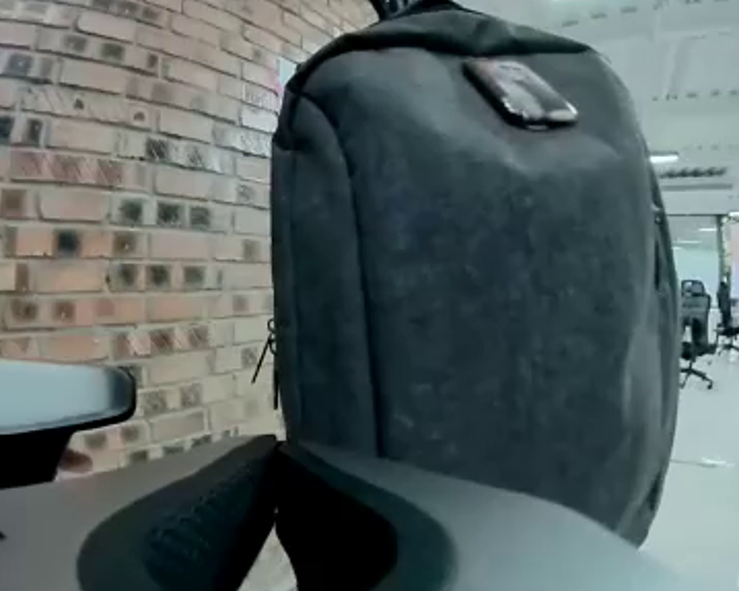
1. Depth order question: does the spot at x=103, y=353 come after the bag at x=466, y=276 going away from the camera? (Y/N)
Y
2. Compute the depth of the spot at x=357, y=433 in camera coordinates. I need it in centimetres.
Roughly 12.8 cm from the viewpoint.
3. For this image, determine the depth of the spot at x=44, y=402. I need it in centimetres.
It's roughly 7.7 cm from the lens.
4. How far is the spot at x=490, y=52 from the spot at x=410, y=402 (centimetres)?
Around 22.3 cm.
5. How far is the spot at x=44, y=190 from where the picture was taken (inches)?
About 11.6 in from the camera.
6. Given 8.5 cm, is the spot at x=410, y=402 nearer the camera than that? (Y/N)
N
